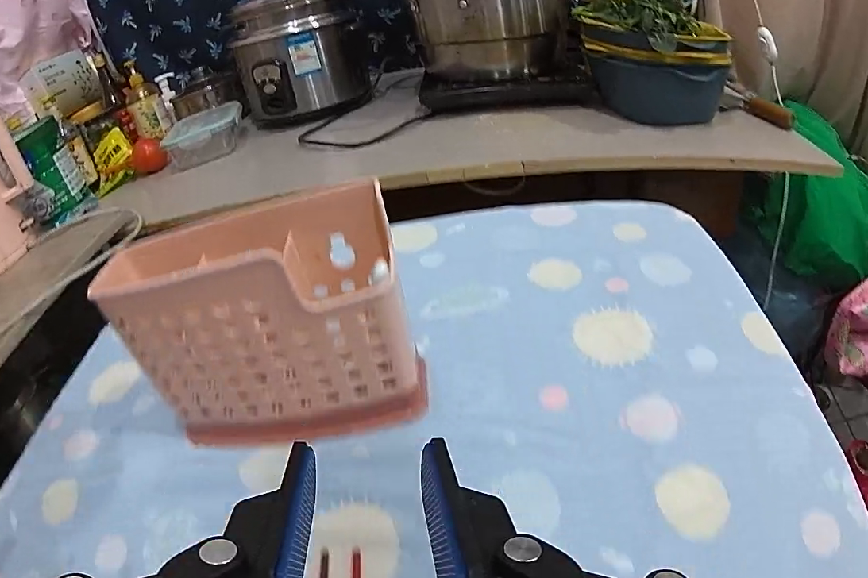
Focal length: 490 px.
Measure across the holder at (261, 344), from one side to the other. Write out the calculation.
Real span ~ 16.0 cm
Edge pixels: (226, 212), (284, 442)
Span in the image = sqrt((284 - 226)**2 + (442 - 212)**2) = 237 px
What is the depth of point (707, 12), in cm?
64.7
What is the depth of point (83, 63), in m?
0.990
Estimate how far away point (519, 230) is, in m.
0.474
